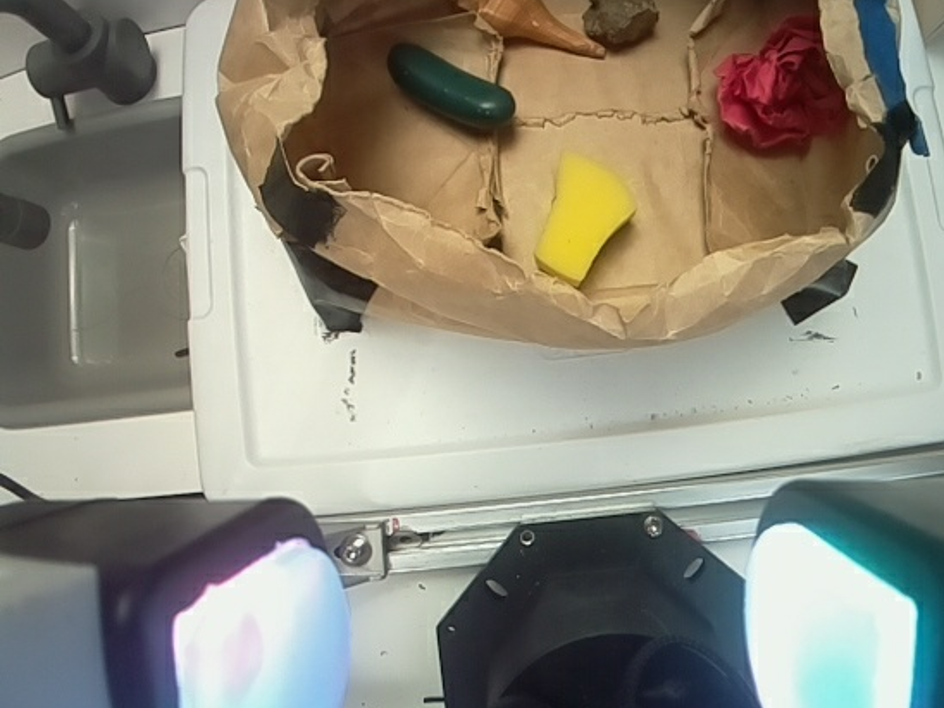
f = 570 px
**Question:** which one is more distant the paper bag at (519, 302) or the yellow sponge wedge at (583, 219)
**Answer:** the yellow sponge wedge

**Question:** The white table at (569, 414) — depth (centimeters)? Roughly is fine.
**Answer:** 28 centimeters

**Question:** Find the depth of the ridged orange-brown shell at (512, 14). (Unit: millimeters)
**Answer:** 281 millimeters

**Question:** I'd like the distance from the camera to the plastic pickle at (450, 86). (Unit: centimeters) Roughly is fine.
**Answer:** 27 centimeters

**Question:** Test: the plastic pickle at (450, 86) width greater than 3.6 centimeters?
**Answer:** no

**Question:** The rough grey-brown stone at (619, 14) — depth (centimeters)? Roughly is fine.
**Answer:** 27 centimeters

